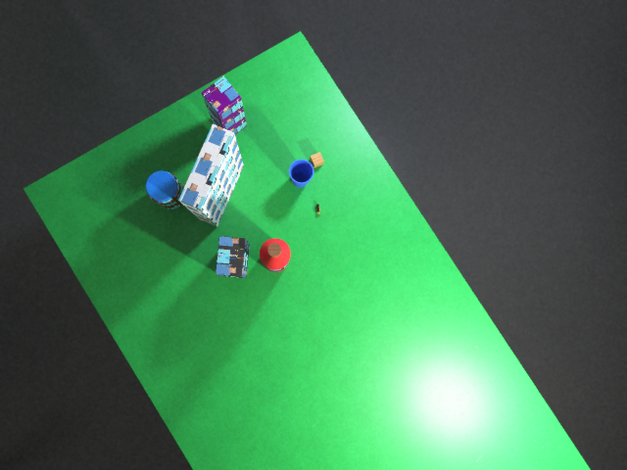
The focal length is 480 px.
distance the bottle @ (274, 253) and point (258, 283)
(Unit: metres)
Somewhere around 0.31 m.
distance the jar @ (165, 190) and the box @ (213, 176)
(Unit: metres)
Somewhere around 0.22 m.
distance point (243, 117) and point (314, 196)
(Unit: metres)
Somewhere around 0.30 m.
